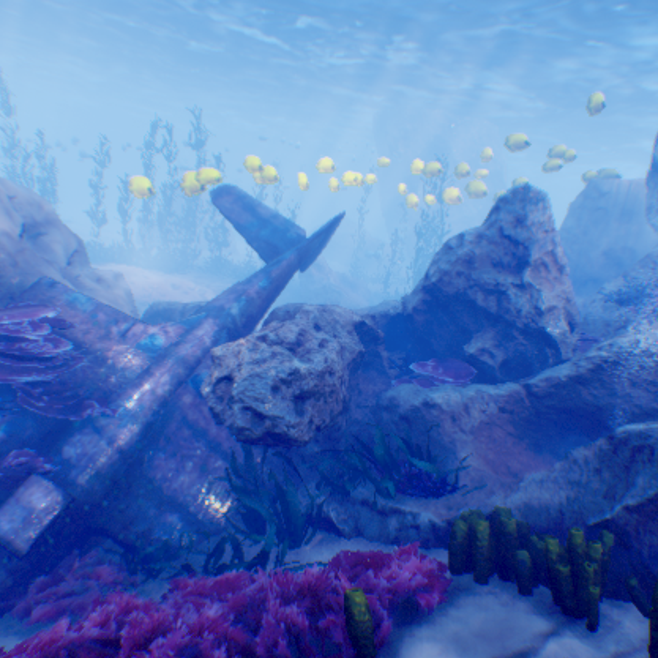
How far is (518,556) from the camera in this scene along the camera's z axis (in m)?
4.51

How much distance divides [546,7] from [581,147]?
98.1 feet

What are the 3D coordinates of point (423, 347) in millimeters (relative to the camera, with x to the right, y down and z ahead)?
(1952, 409, 10348)

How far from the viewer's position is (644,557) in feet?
14.7

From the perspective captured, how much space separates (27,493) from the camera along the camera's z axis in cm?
616

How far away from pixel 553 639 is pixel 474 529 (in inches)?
54.5

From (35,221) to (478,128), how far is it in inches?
1484

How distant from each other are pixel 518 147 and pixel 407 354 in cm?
925

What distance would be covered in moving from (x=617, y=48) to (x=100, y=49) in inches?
1266

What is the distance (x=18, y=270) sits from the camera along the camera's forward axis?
29.1 feet

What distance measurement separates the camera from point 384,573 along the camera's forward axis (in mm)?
4654

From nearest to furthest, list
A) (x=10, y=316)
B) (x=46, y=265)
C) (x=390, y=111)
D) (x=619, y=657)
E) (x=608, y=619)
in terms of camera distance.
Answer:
(x=619, y=657) → (x=608, y=619) → (x=10, y=316) → (x=46, y=265) → (x=390, y=111)

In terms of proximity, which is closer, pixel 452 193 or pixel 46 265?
pixel 46 265

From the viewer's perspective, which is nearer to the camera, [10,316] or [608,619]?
[608,619]

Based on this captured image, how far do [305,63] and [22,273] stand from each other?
27793 mm

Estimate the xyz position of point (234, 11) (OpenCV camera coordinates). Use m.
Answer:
(-4.50, -15.08, 24.70)

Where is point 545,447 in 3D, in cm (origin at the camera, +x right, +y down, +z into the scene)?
(359, 198, 825)

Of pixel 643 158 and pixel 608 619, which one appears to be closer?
pixel 608 619

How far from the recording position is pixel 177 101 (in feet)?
172

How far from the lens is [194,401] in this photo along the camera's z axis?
8.09 meters

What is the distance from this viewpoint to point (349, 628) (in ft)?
12.9

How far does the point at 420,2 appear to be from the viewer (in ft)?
67.5

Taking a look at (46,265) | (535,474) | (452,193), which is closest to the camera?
(535,474)
